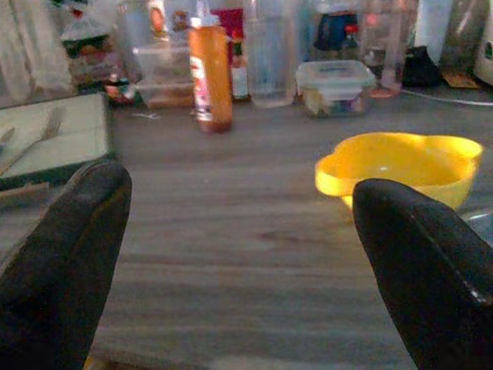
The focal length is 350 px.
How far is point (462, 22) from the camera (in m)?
0.628
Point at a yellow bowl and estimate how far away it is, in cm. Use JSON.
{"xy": [399, 164], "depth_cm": 31.6}
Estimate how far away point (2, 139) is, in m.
0.501
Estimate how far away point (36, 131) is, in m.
0.528
